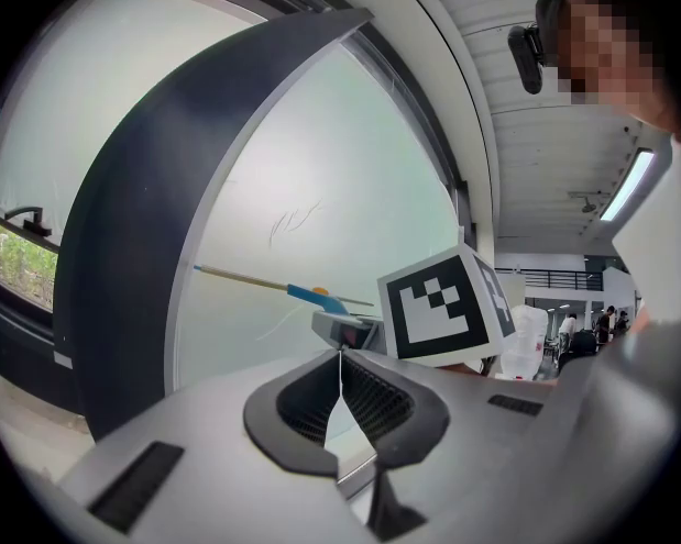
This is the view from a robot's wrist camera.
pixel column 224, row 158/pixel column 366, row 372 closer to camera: pixel column 366, row 372
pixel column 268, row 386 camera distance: 61mm
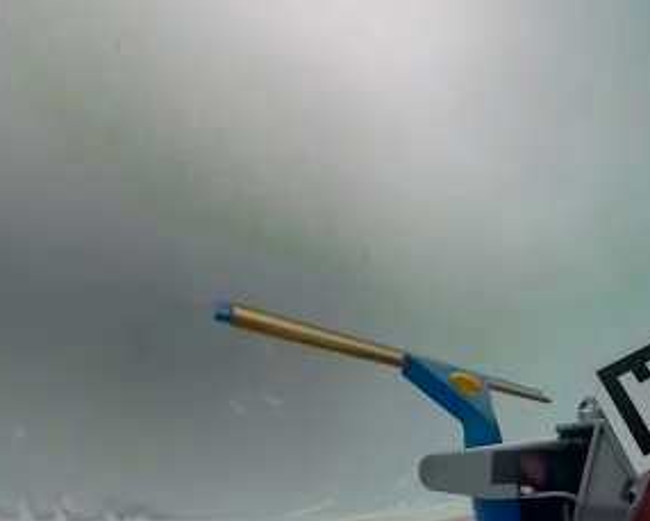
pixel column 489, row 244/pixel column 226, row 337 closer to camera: pixel column 226, row 337
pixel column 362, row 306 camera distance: 240mm
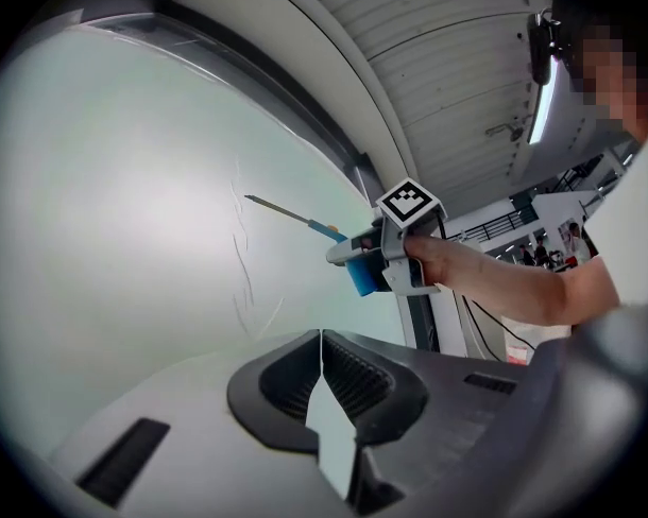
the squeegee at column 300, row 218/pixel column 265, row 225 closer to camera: pixel column 265, row 225
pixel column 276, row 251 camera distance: 273mm
